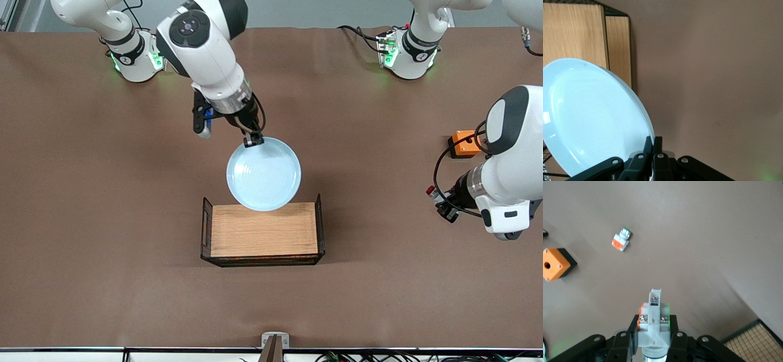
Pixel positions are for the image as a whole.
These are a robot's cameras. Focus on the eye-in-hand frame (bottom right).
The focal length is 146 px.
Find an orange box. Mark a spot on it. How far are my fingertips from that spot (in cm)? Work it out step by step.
Where the fingertips would meet: at (654, 328), depth ≈ 16.4 cm
Orange box: at (556, 263), depth ≈ 42.4 cm
Ahead = object depth - fingertip depth = 42.4 - 16.4 = 26.0 cm
Right of the fingertips ≈ -30.7 cm
Down from the fingertips ≈ -9.0 cm
Distance = √(ahead² + right² + down²) = √(26.0² + (-30.7)² + (-9.0)²) = 41.2 cm
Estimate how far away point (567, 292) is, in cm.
51.3
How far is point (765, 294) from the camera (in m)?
0.426
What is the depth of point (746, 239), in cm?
40.2
